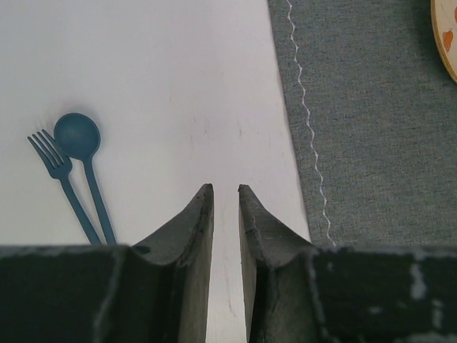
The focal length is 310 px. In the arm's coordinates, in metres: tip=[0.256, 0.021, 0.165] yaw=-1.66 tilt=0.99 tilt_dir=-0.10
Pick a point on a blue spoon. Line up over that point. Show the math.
Blue spoon: at (77, 135)
Where the gripper would land: (224, 190)
Offset right in the image: about -0.138 m
Offset up in the image: about 0.052 m
Image right, in the arm's axes = (cos(yaw), sin(yaw)) = (cos(-1.66), sin(-1.66)) = (-0.089, -0.996)
Image up, in the arm's axes = (-sin(yaw), cos(yaw)) = (0.996, -0.089)
Move = offset right * image right + offset up * image up = -0.138 * (-0.089, -0.996) + 0.052 * (0.996, -0.089) = (0.064, 0.133) m
Goal = tip + move = (0.256, 0.021) + (0.064, 0.133) = (0.320, 0.154) m
Distance to move = sqrt(0.064^2 + 0.133^2) = 0.148 m
Lined up before moving (within 0.02 m)? 0.148 >= 0.02, so no
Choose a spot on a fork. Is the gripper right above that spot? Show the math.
Fork: at (58, 163)
Where the gripper would land: (224, 190)
Offset right in the image: about -0.163 m
Offset up in the image: about 0.028 m
Image right, in the arm's axes = (cos(yaw), sin(yaw)) = (cos(-1.66), sin(-1.66)) = (-0.089, -0.996)
Image up, in the arm's axes = (-sin(yaw), cos(yaw)) = (0.996, -0.089)
Move = offset right * image right + offset up * image up = -0.163 * (-0.089, -0.996) + 0.028 * (0.996, -0.089) = (0.042, 0.160) m
Goal = tip + move = (0.256, 0.021) + (0.042, 0.160) = (0.298, 0.181) m
Distance to move = sqrt(0.042^2 + 0.160^2) = 0.165 m
Lined up (within 0.02 m)? 0.165 >= 0.02, so no
